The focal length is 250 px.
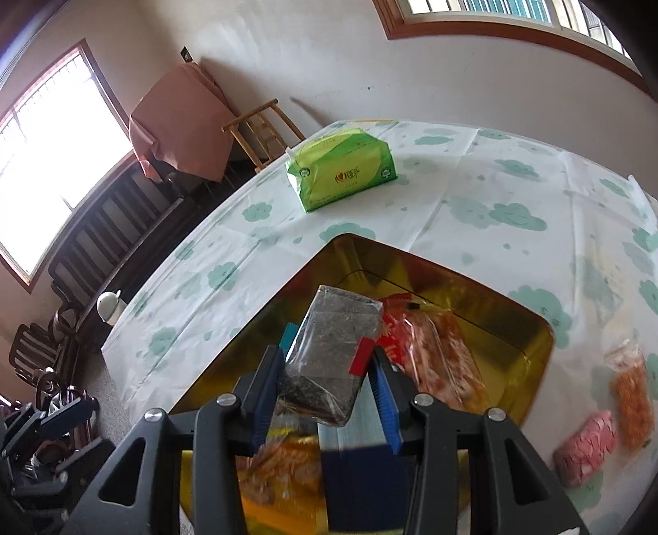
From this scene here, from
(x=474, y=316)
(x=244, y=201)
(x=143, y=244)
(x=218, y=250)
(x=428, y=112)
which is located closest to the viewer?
(x=474, y=316)

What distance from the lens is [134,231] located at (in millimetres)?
1936

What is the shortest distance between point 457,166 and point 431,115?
92.0 centimetres

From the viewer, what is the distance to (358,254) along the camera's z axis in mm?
206

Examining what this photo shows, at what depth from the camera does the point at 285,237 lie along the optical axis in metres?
0.309

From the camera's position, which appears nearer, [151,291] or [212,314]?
[212,314]

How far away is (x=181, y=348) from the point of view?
25.7 centimetres

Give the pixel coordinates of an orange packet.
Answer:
[633,399]

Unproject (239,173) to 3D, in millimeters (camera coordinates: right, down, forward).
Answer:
(-833, -1104, 2235)

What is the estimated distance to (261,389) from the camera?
3.31 inches

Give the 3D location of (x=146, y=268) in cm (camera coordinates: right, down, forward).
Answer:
(-145.6, -13.5, 170.9)

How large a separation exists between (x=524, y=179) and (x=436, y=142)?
17.0cm

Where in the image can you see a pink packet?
(584, 449)

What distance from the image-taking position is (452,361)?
13.2 centimetres

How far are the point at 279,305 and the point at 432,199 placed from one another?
210 millimetres

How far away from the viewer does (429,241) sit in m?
0.228

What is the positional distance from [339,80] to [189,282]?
131.7cm

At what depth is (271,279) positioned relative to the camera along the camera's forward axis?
272mm

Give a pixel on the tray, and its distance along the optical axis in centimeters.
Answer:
(535, 342), 11.3 centimeters

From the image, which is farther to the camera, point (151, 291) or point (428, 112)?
point (428, 112)
